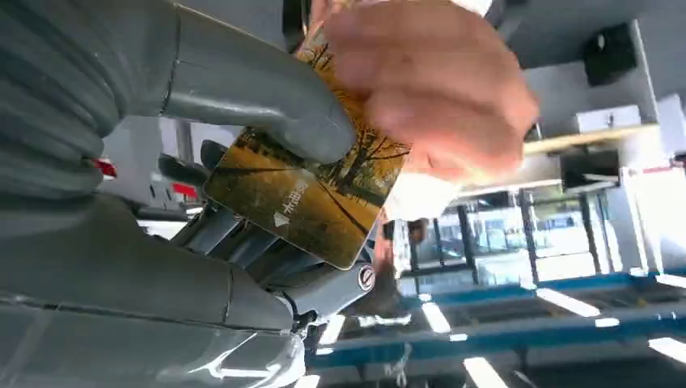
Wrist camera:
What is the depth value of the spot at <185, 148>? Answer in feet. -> About 6.0 ft.
